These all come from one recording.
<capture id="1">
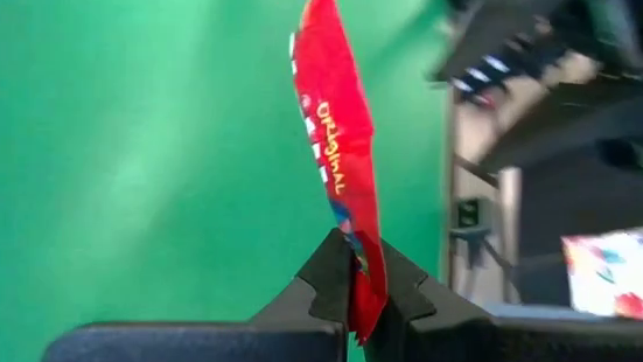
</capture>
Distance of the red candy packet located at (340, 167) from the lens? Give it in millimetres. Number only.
77
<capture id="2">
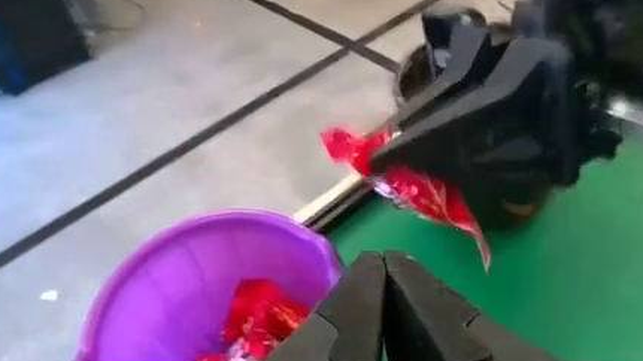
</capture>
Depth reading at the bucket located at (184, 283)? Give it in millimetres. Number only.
367
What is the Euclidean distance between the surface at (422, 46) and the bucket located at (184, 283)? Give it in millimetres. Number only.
308
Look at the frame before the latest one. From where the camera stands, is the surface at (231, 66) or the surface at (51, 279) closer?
surface at (51, 279)
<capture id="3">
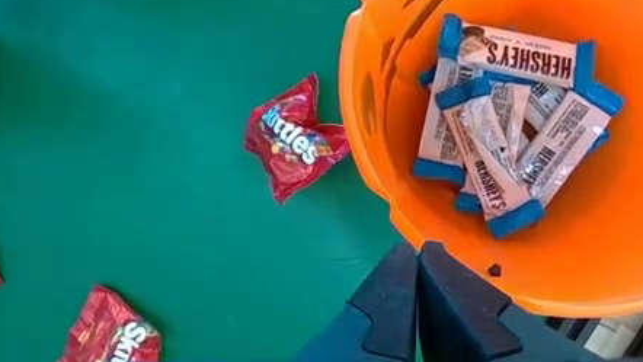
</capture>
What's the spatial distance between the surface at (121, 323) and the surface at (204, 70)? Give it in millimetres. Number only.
178
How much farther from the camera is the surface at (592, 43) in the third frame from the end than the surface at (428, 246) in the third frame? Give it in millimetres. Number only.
75
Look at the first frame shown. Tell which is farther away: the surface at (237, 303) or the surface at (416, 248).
surface at (416, 248)
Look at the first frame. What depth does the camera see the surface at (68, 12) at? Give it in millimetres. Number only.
286
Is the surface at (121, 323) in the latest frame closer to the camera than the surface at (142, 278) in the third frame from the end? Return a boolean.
false
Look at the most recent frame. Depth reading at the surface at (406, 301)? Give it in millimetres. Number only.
74
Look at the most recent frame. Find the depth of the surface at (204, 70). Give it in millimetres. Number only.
331
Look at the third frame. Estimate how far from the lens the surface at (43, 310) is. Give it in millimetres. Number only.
349
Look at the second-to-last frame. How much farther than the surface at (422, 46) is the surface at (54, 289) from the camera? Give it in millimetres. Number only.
1118
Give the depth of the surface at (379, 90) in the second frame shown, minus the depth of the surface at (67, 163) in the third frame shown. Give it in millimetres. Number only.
1719
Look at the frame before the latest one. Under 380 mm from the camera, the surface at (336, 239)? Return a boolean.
false
